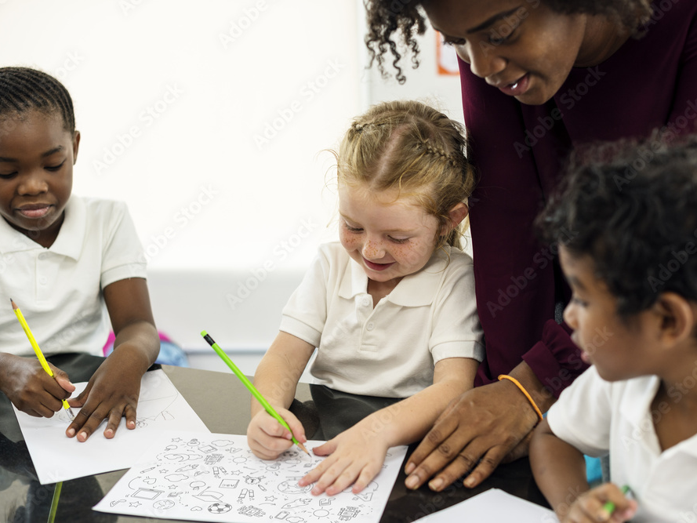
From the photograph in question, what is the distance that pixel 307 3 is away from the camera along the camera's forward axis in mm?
2536

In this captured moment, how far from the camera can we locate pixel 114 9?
2.57 meters

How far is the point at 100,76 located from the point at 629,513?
249 centimetres

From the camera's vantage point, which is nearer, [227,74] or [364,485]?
[364,485]

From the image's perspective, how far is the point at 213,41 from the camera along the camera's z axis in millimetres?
2579

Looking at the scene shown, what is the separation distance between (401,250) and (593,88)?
15.5 inches

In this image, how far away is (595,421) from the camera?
0.84m

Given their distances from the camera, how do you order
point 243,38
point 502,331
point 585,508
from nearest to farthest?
1. point 585,508
2. point 502,331
3. point 243,38

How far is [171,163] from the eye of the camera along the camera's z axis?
2675 millimetres

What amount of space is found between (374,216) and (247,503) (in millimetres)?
507

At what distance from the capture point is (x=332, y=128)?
2640 mm

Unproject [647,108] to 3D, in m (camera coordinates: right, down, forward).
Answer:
(0.43, -0.22, 0.97)

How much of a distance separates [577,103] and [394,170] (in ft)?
1.00

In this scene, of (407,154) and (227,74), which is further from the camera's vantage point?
(227,74)

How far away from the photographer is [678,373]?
72 cm

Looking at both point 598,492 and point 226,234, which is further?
point 226,234

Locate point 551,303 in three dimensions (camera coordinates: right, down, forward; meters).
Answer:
(0.35, 0.07, 1.18)

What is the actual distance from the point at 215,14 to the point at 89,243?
4.48ft

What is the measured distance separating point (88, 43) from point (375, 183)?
191cm

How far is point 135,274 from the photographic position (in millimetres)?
1531

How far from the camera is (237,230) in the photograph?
2.73 m

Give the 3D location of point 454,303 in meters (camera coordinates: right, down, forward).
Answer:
(0.19, 0.07, 1.23)

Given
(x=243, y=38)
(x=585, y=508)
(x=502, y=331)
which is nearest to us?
(x=585, y=508)
